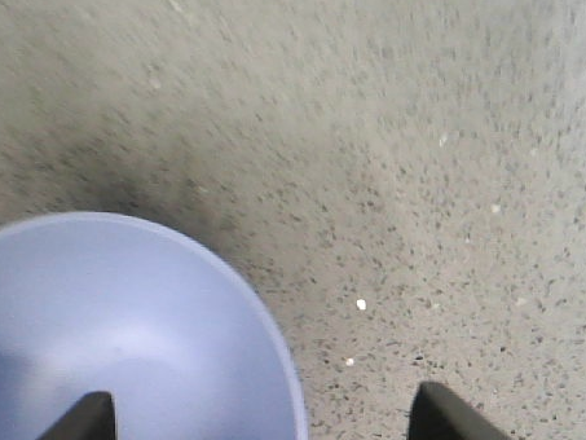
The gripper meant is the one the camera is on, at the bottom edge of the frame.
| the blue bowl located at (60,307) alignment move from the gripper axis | 8 cm to the left and 4 cm down |
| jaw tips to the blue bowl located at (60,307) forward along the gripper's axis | 14 cm |
